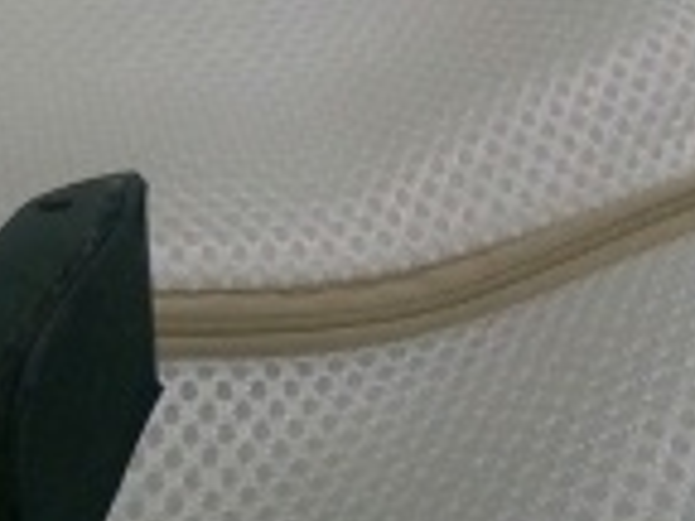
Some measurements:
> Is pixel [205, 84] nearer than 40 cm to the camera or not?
yes
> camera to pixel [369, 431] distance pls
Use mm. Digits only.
159
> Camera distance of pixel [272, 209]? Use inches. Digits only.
7.1
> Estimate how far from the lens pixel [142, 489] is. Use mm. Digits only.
150
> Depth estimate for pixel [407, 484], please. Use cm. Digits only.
15.4
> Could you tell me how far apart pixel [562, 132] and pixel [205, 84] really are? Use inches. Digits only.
2.7
